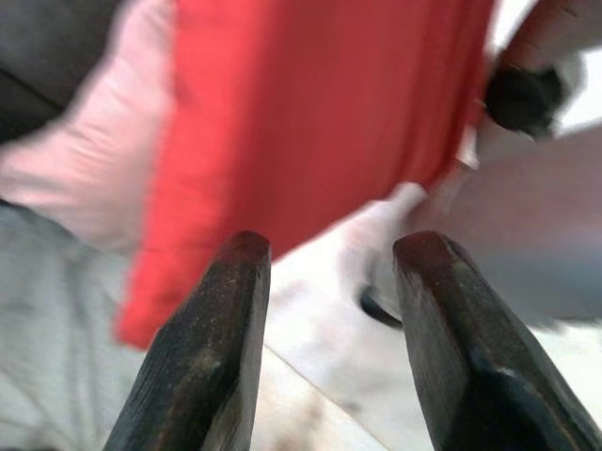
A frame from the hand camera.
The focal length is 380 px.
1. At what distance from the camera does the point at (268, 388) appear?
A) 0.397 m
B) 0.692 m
B) 0.692 m
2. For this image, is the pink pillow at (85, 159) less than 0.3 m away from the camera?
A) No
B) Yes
A) No
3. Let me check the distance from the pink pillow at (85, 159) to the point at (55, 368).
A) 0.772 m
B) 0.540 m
B) 0.540 m
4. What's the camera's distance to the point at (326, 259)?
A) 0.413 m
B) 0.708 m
B) 0.708 m
